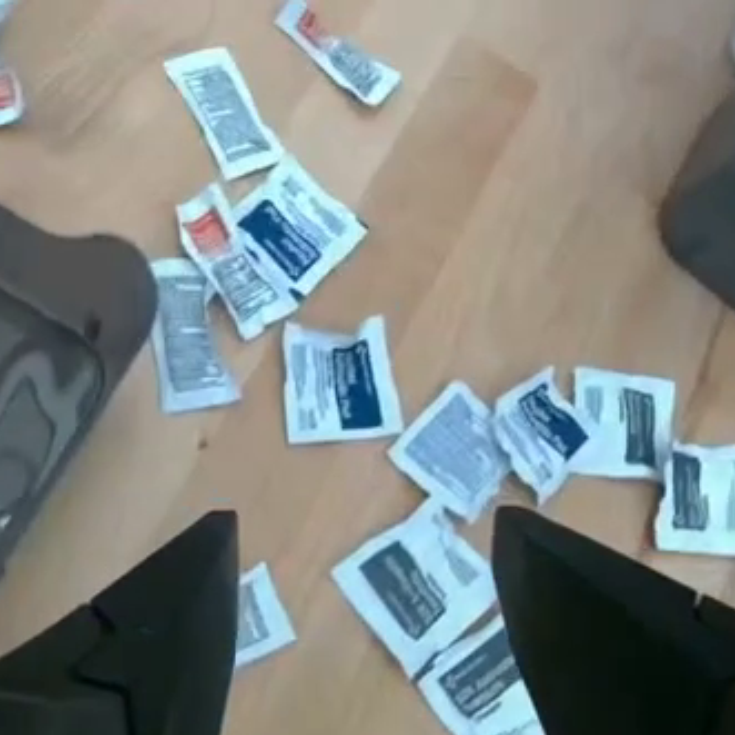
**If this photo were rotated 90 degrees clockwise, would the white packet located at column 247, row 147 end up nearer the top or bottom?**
top

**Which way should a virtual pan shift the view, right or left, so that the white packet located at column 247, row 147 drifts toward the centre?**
left

